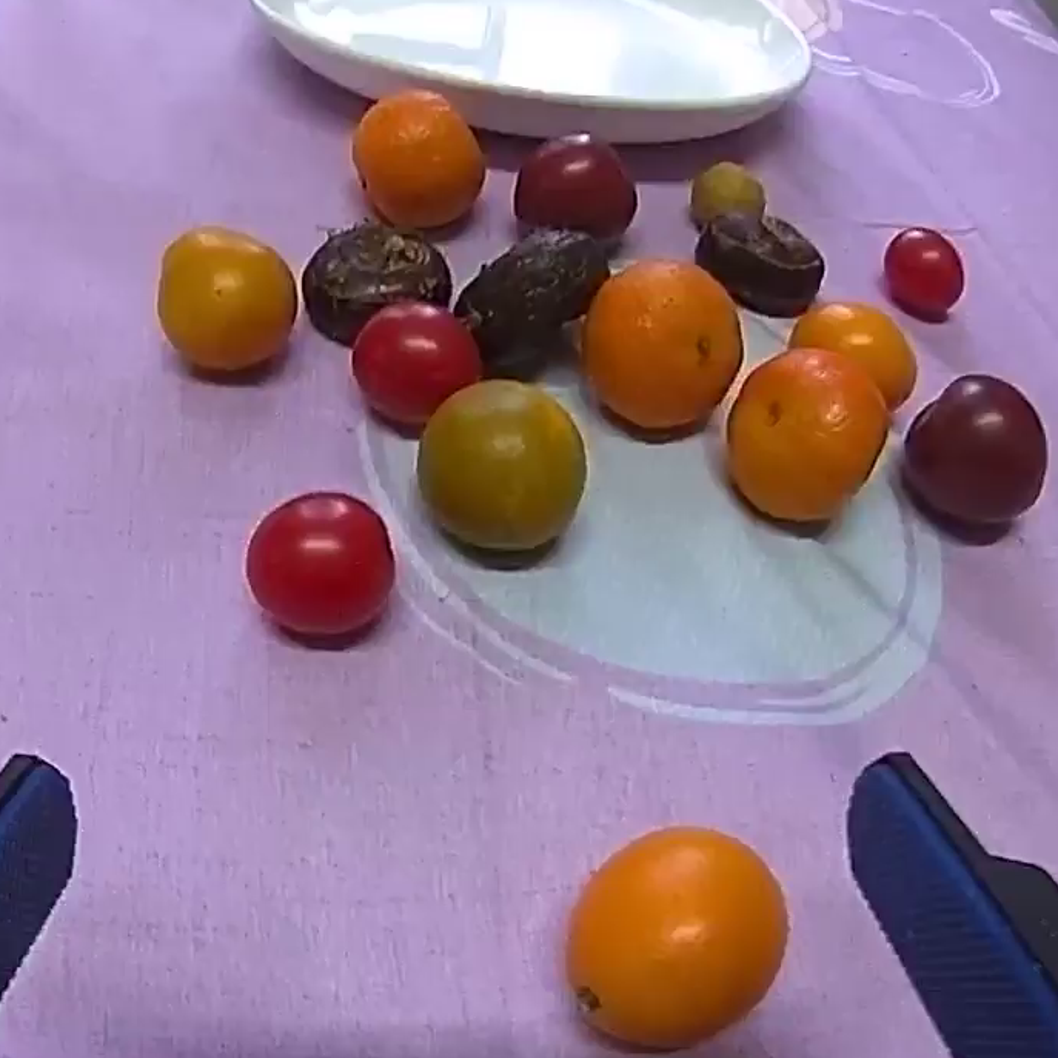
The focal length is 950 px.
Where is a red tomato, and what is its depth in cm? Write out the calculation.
Position in the image: (322, 562)
Edges: (247, 565), (393, 565)
Apparent size = 393 - 247 = 146 px
Physical size: about 3.0 cm
Depth = focal length * physical size / apparent size = 950 * 3.0 / 146 = 19.5 cm
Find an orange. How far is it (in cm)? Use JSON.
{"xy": [683, 930], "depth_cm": 13.3}
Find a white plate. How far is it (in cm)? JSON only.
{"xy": [536, 26], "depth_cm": 41.5}
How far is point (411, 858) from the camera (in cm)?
16.9
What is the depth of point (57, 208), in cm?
29.2
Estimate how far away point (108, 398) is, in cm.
23.8
